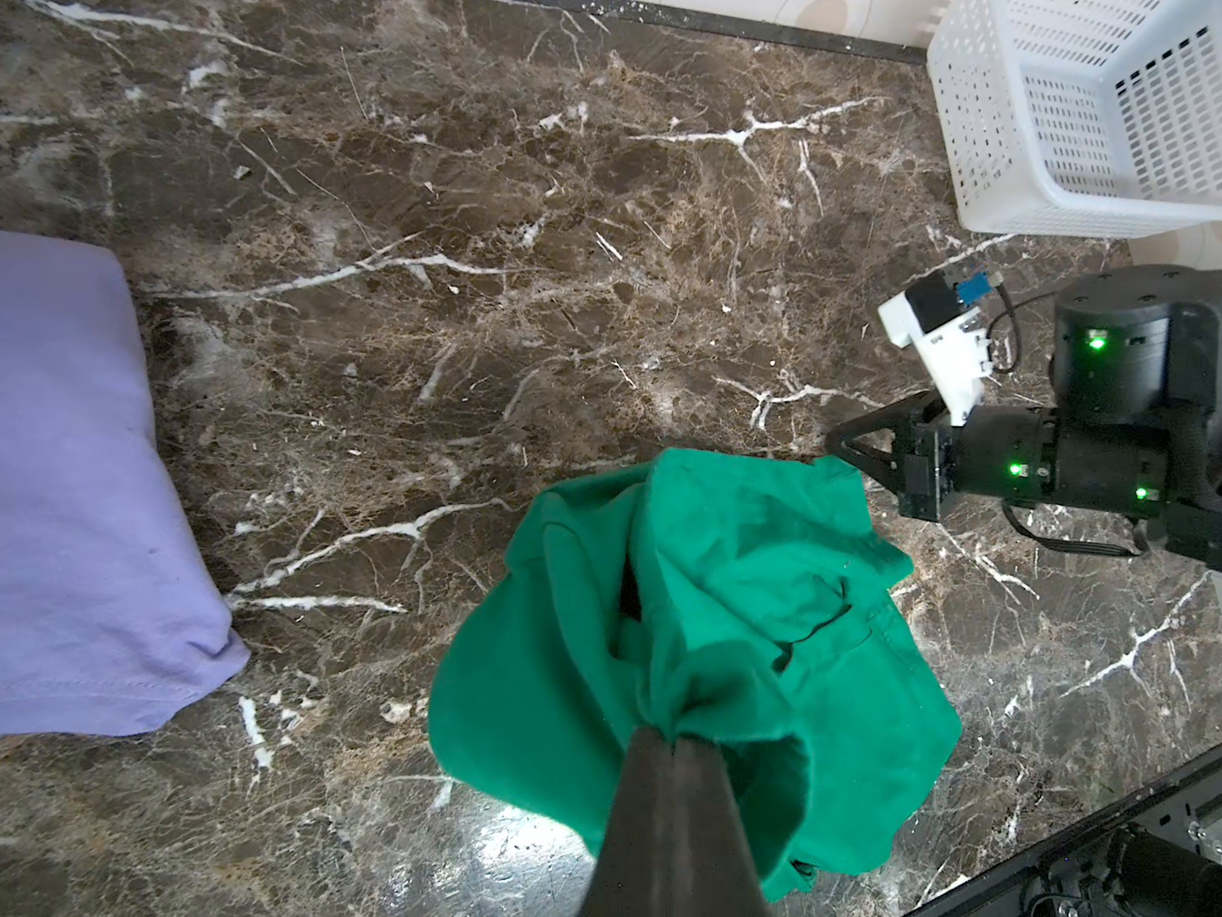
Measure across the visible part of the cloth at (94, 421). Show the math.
Physical size ≈ 22.4 cm
Edge pixels: (94, 247), (94, 733)
Size in the image = 733 - 247 = 486 px
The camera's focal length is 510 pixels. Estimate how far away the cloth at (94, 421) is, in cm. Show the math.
Depth = focal length × physical size / size in the image = 510 × 22.4 / 486 = 23.5 cm
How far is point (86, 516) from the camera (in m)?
0.244
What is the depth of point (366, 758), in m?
0.302
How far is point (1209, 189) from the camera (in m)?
0.550
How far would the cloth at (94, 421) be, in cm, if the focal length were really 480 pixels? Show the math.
Depth = focal length × physical size / size in the image = 480 × 22.4 / 486 = 22.1 cm
